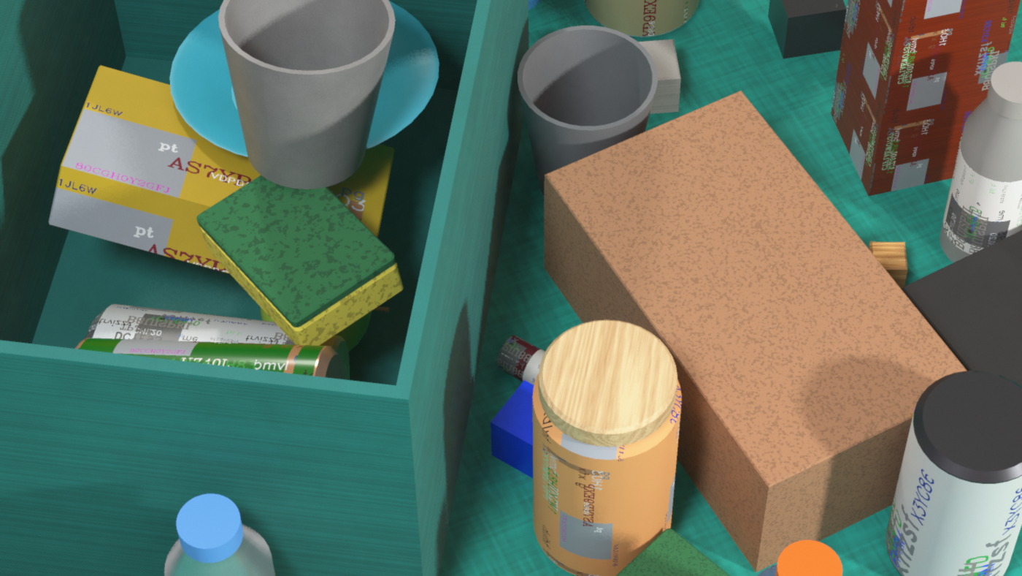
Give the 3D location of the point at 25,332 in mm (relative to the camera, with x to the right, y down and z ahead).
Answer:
(-273, 25, 1303)

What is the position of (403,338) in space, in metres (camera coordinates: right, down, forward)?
(-0.061, 0.029, 1.317)

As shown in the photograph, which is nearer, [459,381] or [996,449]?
[996,449]

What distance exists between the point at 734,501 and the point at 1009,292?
0.205 metres

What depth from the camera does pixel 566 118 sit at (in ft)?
4.543

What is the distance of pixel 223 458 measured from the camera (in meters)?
1.094

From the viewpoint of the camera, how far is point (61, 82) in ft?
4.332

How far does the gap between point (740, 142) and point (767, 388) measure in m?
0.165

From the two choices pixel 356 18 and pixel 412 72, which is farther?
pixel 412 72

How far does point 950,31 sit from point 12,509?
0.565 meters

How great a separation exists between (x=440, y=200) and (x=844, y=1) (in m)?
0.471

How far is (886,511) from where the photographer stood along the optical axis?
1.249 metres

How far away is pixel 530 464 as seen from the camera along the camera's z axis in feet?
4.116

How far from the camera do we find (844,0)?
58.09 inches

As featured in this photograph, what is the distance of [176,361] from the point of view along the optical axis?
1044 mm

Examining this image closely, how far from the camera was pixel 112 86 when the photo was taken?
4.149 ft
